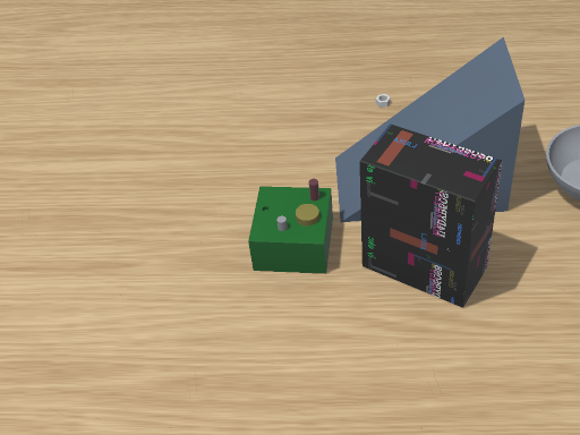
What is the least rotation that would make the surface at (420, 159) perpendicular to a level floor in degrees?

90°.

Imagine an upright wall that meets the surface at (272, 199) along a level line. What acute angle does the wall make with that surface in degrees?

90°.

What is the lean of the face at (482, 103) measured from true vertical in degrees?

50°.

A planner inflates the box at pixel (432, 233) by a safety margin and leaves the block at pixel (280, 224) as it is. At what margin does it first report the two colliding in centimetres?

3 cm.

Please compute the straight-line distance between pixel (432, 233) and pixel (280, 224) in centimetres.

13 cm.

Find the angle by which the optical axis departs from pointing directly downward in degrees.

44°.

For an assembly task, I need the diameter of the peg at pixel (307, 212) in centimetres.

2 cm.

